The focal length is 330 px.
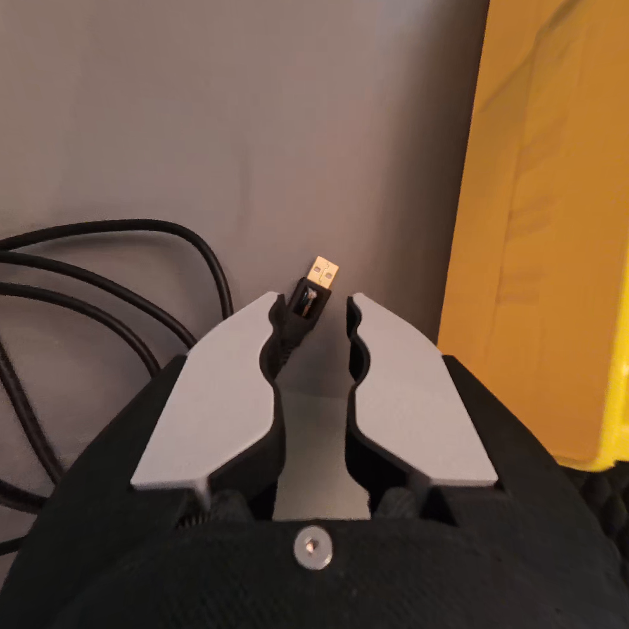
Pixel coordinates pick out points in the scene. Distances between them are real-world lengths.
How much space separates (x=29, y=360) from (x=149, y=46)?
0.501 ft

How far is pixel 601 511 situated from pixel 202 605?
20.5 cm

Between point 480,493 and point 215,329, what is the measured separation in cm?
8.2

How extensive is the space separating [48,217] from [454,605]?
0.191m

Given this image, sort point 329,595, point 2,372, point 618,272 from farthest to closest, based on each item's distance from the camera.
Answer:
point 2,372 → point 618,272 → point 329,595

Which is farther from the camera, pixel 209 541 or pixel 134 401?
pixel 134 401

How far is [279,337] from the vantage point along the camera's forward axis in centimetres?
15.6

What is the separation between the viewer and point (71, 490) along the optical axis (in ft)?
0.204

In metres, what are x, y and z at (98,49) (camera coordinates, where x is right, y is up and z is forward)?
(-0.097, 0.120, 0.152)

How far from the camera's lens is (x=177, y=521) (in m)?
0.057

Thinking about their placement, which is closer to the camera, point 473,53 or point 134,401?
point 134,401

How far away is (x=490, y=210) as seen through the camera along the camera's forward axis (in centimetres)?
13.5

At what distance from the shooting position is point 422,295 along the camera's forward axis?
17.1 centimetres

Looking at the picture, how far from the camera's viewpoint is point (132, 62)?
0.506ft

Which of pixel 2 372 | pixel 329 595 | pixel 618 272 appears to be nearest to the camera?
pixel 329 595

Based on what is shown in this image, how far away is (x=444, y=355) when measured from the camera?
0.307 ft

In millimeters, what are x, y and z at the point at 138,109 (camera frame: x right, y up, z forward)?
(-80, 94, 155)

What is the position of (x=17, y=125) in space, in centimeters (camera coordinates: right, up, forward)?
(-13.0, 8.3, 14.8)

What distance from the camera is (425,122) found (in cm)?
17.1

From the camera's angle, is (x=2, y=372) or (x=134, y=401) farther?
(x=2, y=372)

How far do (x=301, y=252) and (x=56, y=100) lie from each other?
0.127 m

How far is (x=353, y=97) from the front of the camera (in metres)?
0.167

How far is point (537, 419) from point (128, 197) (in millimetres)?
179
